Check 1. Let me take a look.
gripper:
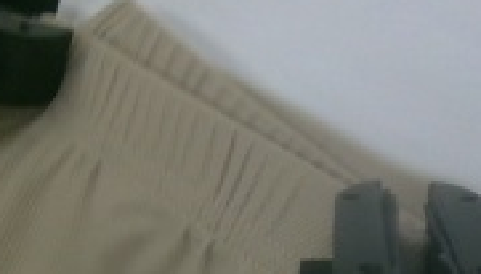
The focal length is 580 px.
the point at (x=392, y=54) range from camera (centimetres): 15
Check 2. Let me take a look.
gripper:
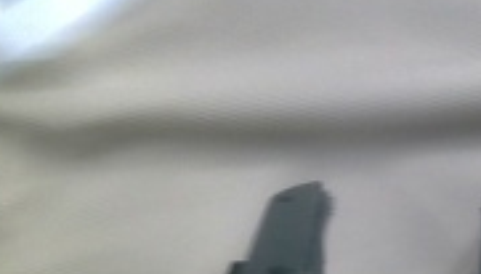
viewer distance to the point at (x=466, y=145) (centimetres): 17
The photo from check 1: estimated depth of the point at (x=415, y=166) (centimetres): 13
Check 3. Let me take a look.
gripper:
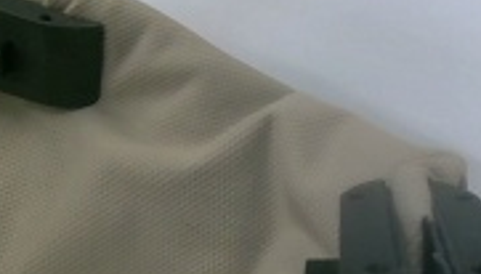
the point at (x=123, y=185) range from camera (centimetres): 14
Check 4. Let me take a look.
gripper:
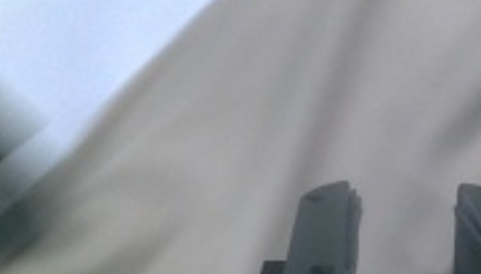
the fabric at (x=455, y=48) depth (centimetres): 16
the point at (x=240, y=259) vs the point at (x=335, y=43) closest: point at (x=240, y=259)
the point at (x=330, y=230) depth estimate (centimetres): 9
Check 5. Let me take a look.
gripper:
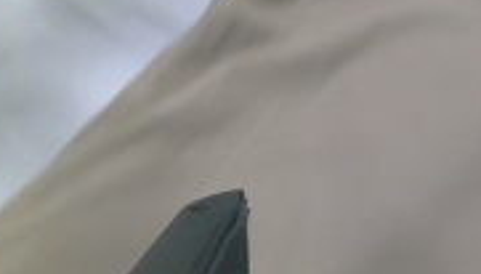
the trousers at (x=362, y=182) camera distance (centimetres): 19
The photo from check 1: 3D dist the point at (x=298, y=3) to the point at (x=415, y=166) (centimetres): 7
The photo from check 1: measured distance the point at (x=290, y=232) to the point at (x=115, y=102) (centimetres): 6
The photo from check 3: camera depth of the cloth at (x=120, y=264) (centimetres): 14
